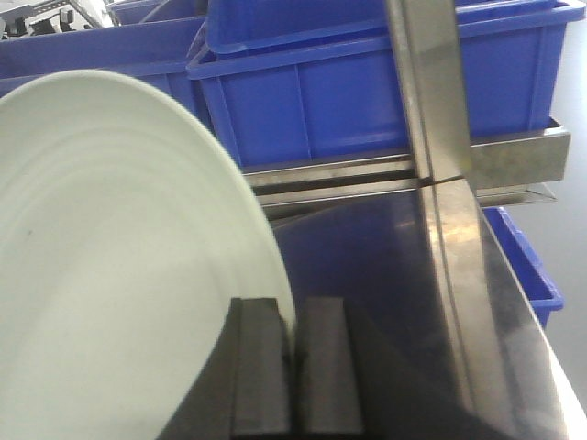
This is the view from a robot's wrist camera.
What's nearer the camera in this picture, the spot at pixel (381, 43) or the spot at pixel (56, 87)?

The spot at pixel (56, 87).

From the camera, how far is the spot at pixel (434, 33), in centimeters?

47 cm.

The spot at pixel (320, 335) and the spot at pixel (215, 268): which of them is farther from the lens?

The spot at pixel (215, 268).

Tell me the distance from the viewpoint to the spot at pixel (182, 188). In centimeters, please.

15 cm.

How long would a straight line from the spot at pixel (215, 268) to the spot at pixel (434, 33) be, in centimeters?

41 cm.

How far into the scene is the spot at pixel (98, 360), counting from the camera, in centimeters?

17 cm.

